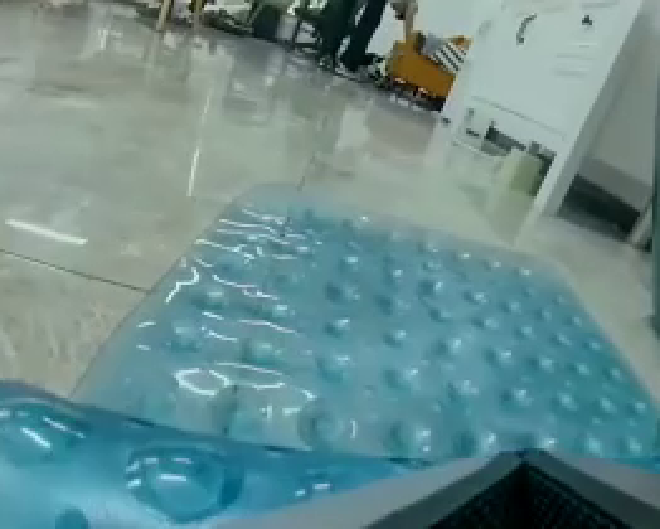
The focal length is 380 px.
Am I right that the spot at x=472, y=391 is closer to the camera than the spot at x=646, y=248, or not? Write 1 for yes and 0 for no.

1

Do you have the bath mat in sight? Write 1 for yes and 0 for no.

1

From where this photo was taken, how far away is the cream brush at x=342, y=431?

not in frame

